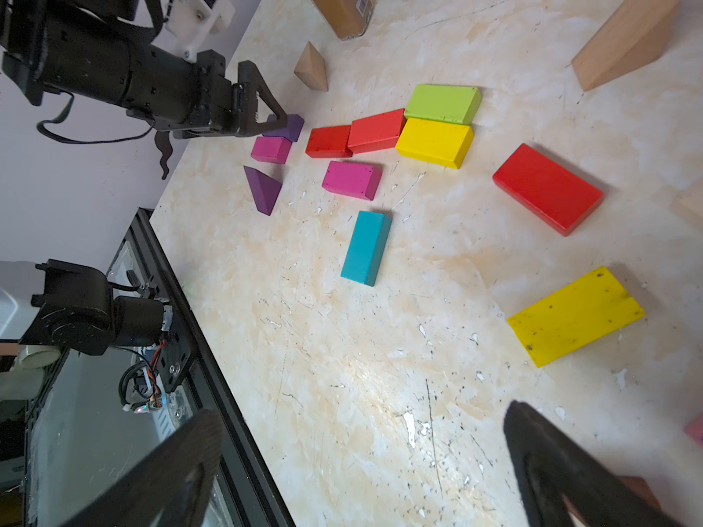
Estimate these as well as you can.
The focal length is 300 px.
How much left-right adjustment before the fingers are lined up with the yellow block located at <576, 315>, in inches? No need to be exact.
right 5 in
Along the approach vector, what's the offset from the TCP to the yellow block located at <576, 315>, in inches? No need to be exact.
3 in
